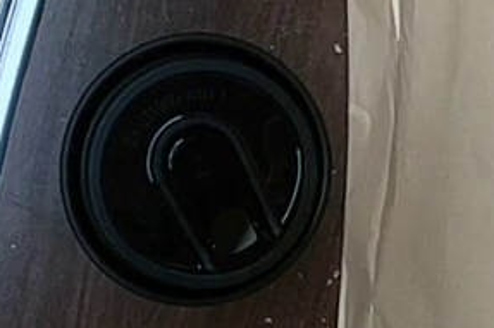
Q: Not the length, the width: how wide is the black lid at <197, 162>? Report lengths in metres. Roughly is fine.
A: 0.08
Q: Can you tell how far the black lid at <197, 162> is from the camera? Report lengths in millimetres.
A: 174
